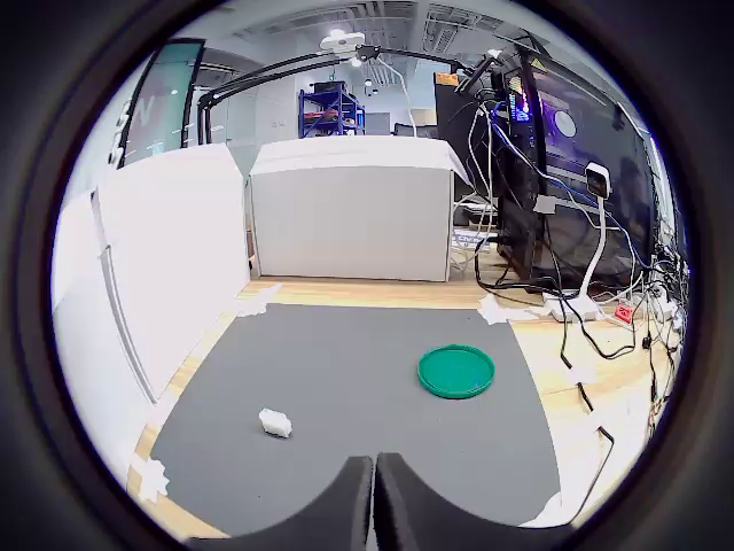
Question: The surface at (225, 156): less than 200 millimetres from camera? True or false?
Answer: false

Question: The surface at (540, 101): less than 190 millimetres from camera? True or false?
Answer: false

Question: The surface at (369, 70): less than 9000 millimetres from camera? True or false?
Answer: true

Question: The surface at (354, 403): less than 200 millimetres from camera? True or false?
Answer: false

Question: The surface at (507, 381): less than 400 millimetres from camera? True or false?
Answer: true

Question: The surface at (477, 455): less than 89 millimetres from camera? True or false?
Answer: false

